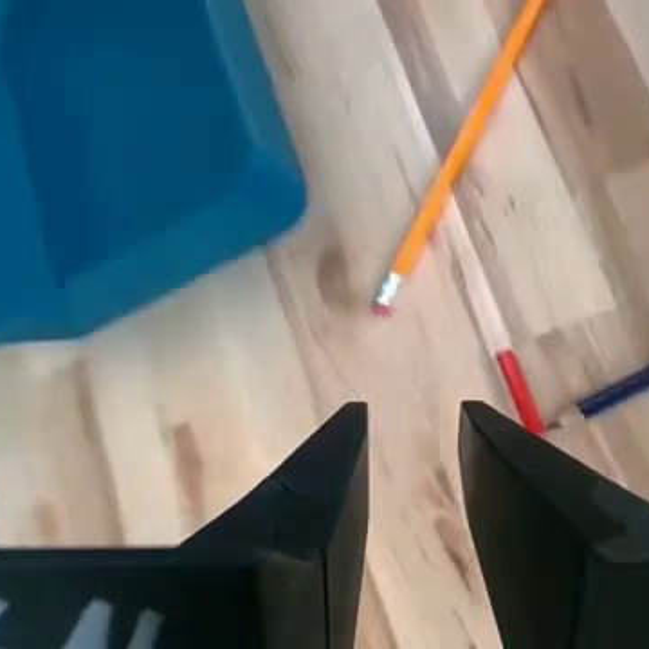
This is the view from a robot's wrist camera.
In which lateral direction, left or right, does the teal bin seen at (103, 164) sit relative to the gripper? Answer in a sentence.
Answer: Aligning the TCP with the teal bin seen at (103, 164) requires a shift to the left.
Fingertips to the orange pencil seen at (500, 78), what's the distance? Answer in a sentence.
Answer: From the fingertips, the distance to the orange pencil seen at (500, 78) comes to 20.1 centimeters.
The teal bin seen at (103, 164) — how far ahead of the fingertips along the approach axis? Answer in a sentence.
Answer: Ignoring sideways offset, the teal bin seen at (103, 164) is ahead of the fingertips along the gripper's pointing direction by 25.6 centimeters.
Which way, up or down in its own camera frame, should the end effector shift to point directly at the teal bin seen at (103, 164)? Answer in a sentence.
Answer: To be aimed dead at the teal bin seen at (103, 164), I should move in my camera view up.
